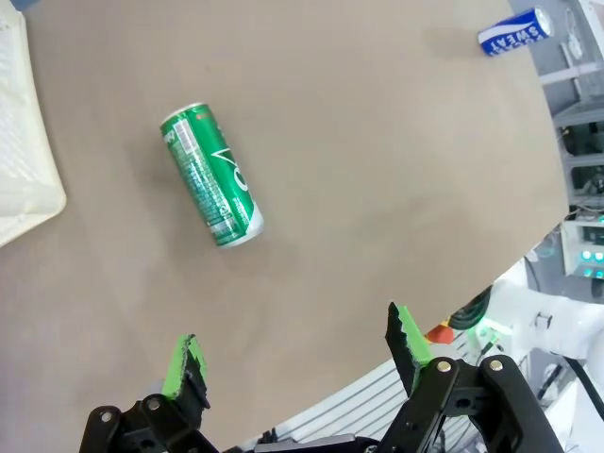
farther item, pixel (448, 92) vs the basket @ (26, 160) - Pixel (448, 92)
